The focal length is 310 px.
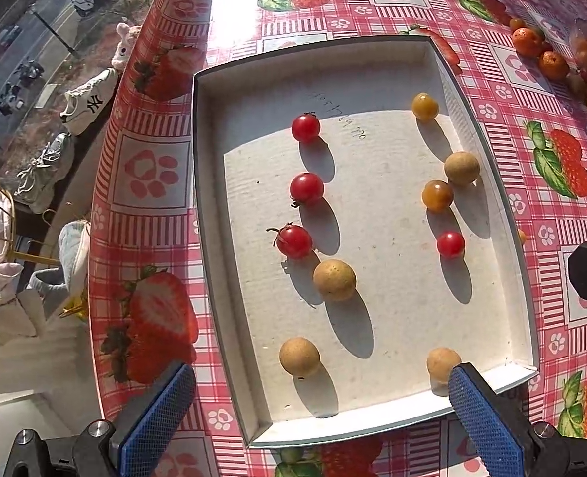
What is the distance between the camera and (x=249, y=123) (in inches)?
9.34

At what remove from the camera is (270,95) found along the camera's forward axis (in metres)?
0.241

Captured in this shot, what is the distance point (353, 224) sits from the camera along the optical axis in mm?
209

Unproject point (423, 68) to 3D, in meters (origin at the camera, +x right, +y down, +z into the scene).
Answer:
(0.110, -0.156, 0.227)

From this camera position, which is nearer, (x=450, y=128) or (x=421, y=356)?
(x=421, y=356)

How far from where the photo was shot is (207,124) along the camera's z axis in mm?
237

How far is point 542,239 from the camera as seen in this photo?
0.629 ft

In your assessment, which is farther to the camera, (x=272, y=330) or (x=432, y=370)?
(x=272, y=330)

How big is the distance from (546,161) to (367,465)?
30.2 centimetres

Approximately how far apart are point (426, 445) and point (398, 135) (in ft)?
0.781

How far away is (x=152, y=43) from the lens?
0.803ft

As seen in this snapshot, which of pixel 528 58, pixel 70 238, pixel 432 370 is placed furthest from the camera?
pixel 70 238

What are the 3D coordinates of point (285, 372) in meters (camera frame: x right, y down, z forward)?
(-0.006, 0.091, 0.195)

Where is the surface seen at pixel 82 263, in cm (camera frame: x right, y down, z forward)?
(-45.3, 3.7, 54.2)

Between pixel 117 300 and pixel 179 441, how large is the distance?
0.117 metres

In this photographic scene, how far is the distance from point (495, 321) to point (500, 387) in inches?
2.05

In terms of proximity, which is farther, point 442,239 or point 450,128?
point 450,128

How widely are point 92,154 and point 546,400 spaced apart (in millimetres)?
1131

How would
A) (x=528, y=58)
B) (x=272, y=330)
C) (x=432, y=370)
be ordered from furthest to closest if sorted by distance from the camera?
(x=528, y=58), (x=272, y=330), (x=432, y=370)

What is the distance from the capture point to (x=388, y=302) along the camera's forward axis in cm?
19.6

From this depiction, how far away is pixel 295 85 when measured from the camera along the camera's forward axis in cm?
24.0

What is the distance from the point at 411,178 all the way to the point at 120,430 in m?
0.223

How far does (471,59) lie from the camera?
0.237m
